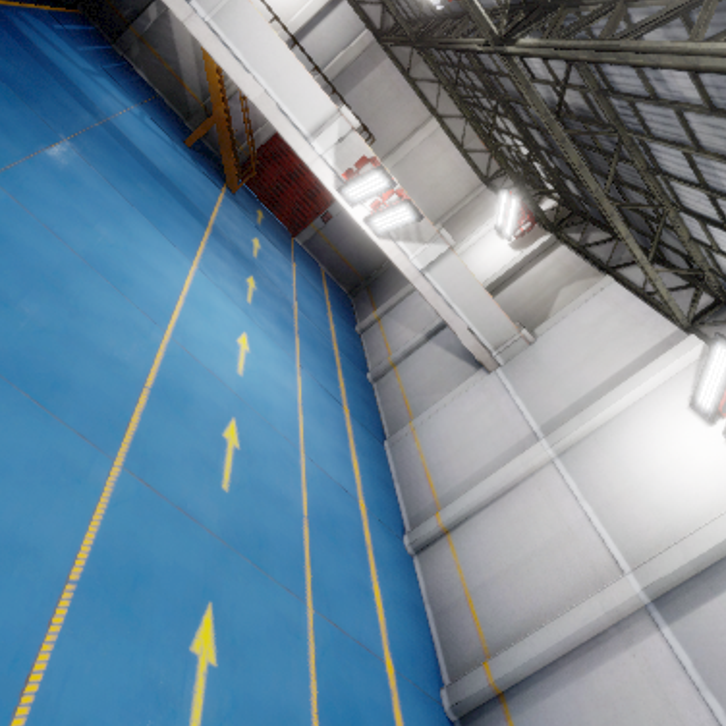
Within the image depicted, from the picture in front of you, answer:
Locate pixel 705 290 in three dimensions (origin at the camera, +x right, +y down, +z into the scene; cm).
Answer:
(784, -171, 1432)

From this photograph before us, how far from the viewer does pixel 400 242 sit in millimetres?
15548

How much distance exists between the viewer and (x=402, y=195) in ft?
48.6

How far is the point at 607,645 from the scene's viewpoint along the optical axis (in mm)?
10709

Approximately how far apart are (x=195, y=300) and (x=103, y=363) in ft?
15.6

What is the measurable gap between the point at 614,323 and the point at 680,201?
4.19 meters

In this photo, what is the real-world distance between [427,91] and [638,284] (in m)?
13.7

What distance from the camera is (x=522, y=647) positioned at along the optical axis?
37.4ft

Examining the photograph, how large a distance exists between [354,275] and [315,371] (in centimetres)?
1171

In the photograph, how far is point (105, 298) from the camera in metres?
10.8

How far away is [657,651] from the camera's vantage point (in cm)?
1015

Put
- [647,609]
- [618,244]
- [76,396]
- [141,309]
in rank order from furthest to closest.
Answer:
[618,244], [141,309], [647,609], [76,396]

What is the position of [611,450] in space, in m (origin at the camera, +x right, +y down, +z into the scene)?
(5.15, 1.78, 13.21)

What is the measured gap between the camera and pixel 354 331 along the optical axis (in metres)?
25.4

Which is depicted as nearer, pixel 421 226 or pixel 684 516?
pixel 684 516

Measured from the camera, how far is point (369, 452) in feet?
56.6

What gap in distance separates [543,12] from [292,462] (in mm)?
9679

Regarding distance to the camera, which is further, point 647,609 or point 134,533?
point 647,609

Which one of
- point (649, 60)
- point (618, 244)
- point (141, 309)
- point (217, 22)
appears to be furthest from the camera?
point (618, 244)

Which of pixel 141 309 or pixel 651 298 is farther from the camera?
pixel 651 298

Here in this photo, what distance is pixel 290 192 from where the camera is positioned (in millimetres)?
26521

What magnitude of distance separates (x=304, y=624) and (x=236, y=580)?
1.44 metres

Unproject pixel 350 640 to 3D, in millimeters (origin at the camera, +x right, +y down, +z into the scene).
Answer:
(-224, 4496, 10489)
